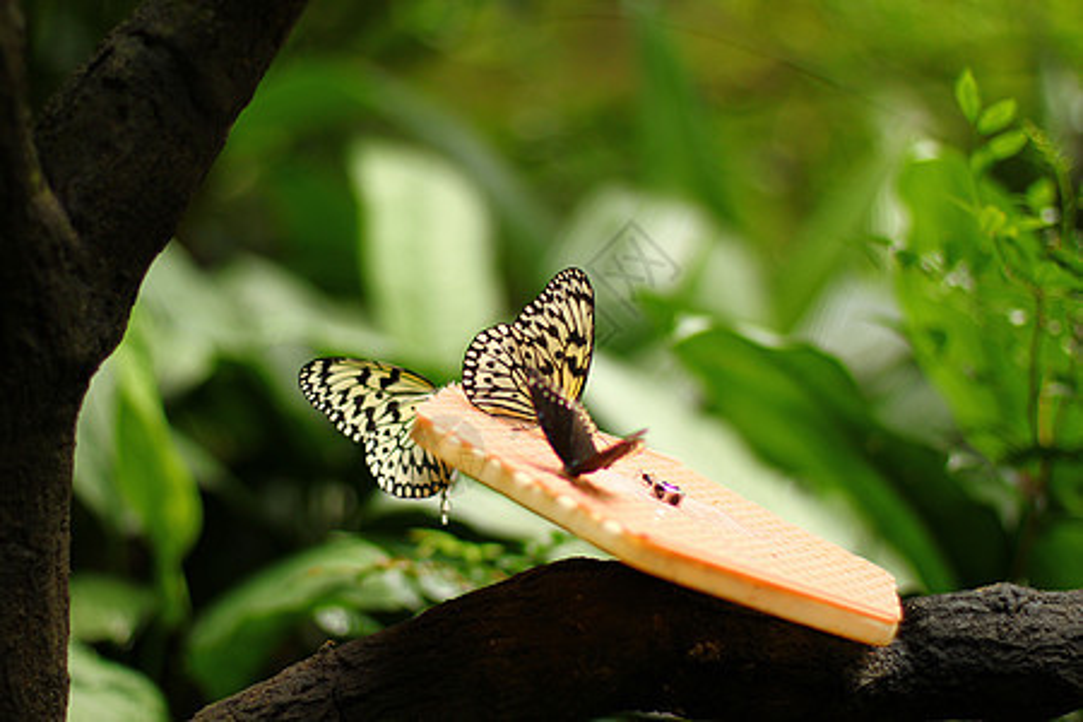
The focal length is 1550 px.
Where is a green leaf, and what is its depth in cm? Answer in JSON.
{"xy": [155, 470], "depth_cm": 96.5}
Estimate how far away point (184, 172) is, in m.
0.61
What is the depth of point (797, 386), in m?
0.99
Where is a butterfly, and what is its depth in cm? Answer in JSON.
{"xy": [379, 419], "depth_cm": 69.0}
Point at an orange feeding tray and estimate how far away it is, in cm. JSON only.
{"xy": [670, 530], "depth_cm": 58.3}
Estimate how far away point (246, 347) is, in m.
1.23
